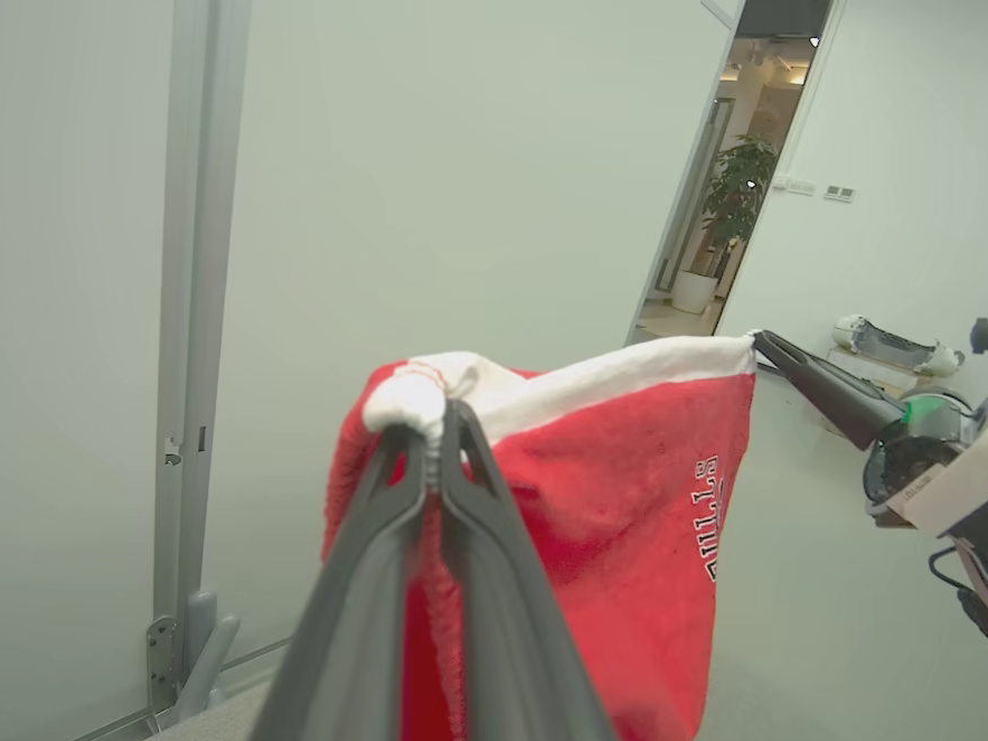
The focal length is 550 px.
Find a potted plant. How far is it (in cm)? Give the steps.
Pixel: (727, 209)
Opposite edges: (695, 312), (755, 134)
Apparent span = sqrt((755 - 695)^2 + (312 - 134)^2) = 188 px
Actual span ≈ 131.6 cm
Depth = focal length * actual span / apparent span = 550 * 131.6 / 188 = 385.0 cm
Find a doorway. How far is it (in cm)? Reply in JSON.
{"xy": [767, 102], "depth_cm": 376.4}
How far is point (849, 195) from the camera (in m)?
3.007
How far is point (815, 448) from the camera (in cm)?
238.7
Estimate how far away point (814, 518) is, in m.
1.798
